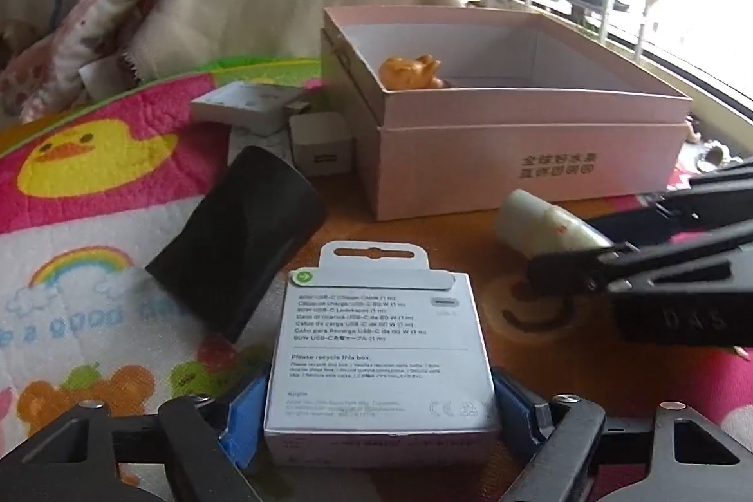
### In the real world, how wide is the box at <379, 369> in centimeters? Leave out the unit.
5.9

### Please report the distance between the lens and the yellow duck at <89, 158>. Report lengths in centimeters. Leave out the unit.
28.3

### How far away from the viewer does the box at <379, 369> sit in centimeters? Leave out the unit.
12.8

